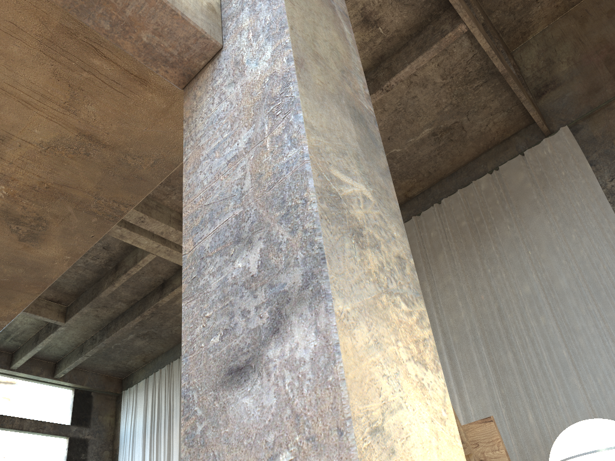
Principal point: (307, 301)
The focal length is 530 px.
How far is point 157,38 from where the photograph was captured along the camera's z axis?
2.47 metres

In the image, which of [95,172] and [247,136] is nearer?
[247,136]

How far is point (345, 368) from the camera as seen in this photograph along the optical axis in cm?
142

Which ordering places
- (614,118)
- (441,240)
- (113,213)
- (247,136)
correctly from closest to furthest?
1. (247,136)
2. (113,213)
3. (614,118)
4. (441,240)

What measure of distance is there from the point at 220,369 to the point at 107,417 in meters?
19.3

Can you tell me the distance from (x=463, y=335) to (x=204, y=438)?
378 inches

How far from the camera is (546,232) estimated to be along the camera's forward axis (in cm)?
1012

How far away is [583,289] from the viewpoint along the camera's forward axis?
9.34 metres

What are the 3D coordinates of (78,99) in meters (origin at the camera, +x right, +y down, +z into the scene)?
(-1.44, -1.27, 3.31)

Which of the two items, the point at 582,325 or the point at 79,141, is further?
the point at 582,325

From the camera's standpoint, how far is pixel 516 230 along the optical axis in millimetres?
10513

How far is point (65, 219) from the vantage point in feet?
13.9

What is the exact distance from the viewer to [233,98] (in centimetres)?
232

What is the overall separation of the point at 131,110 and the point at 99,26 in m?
1.04

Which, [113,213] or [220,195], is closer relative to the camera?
[220,195]

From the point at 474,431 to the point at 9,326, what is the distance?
1679 cm

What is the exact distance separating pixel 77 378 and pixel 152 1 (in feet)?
60.6

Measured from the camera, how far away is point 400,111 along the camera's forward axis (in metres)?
10.6

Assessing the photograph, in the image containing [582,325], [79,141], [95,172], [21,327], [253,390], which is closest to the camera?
[253,390]

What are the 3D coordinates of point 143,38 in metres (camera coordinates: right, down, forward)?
(-0.77, -1.23, 2.47)

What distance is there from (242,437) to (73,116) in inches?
109

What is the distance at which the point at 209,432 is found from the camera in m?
1.71

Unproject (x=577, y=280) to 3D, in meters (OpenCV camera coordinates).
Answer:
(4.84, -0.39, 9.46)
